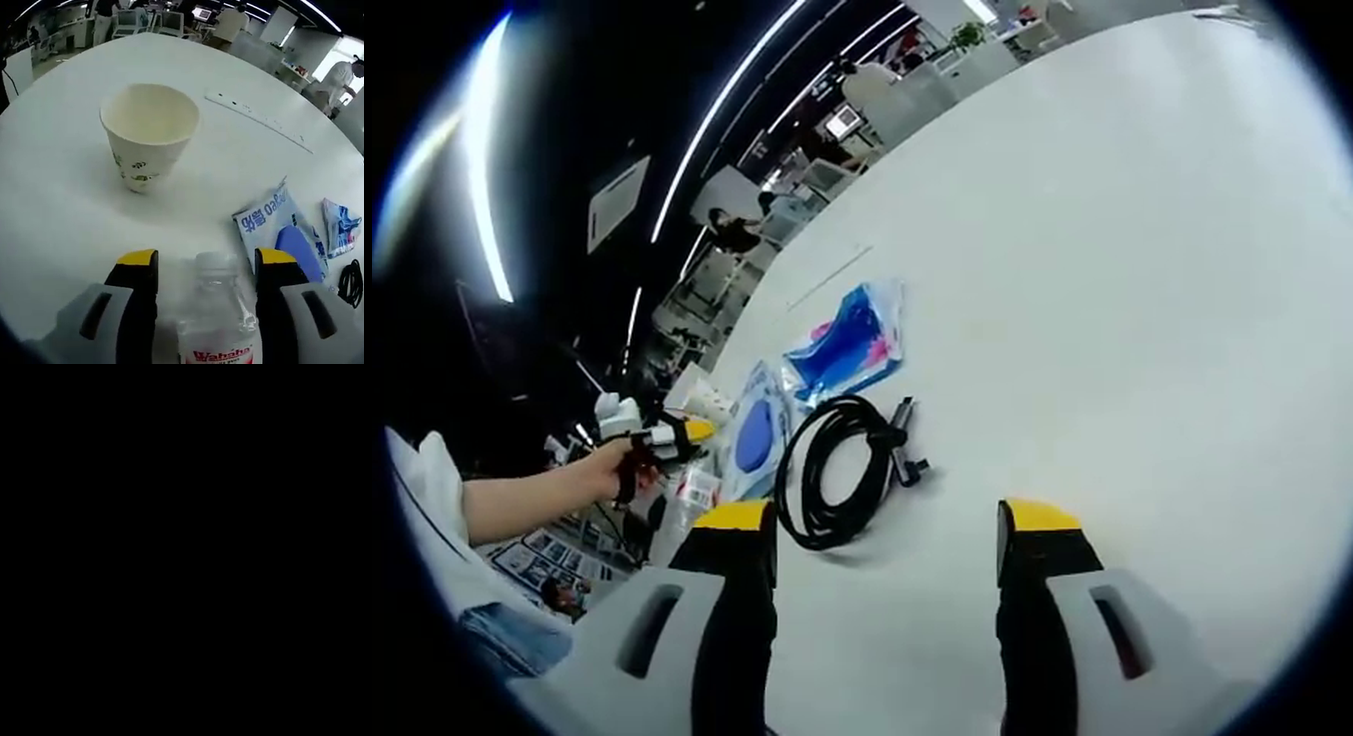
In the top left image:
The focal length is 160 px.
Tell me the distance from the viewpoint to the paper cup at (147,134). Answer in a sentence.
The paper cup at (147,134) sits about 147 mm away.
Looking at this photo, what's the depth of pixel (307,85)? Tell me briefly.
Estimated at 1779 mm.
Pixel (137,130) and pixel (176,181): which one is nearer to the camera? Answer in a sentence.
That would be pixel (137,130).
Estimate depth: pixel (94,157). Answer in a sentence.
The depth is 164 mm.
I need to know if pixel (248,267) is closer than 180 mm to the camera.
Yes
